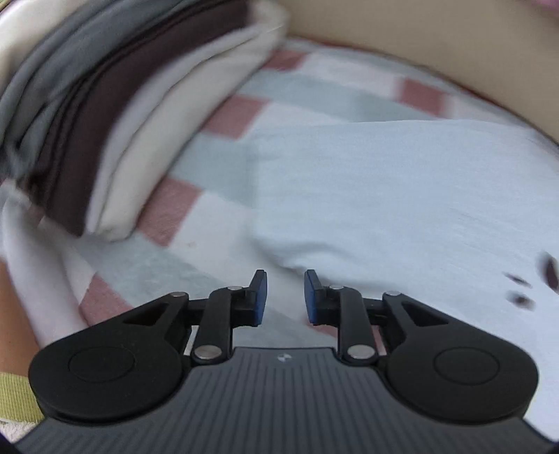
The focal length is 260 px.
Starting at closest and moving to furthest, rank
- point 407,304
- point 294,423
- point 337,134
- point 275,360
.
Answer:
point 294,423, point 275,360, point 407,304, point 337,134

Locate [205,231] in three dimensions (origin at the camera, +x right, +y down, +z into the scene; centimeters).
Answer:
(-6.8, 0.6, 21.5)

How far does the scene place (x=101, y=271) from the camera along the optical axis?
0.21 meters

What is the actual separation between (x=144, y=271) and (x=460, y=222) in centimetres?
28.3

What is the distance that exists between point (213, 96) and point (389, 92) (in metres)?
0.22

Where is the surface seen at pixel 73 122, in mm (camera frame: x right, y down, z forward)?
(-186, -91, 159)

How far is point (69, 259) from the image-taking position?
21.4cm

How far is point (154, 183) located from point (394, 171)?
0.766 ft

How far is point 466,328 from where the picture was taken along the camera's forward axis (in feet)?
0.21

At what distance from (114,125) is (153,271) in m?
0.14

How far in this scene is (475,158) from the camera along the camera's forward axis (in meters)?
0.22

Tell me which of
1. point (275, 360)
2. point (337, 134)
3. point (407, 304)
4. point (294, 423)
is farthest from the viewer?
point (337, 134)

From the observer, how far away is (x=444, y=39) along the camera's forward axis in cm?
22.3

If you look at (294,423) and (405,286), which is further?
(405,286)

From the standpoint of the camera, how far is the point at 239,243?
0.21 m

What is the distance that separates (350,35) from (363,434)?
1.392ft

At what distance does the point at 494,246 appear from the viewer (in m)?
0.18

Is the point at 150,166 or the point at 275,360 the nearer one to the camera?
the point at 275,360

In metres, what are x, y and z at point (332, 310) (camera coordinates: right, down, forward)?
(0.018, 0.033, 0.095)

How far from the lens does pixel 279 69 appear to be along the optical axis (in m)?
0.31

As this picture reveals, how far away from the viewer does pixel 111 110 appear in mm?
186

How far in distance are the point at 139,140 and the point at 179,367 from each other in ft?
0.77
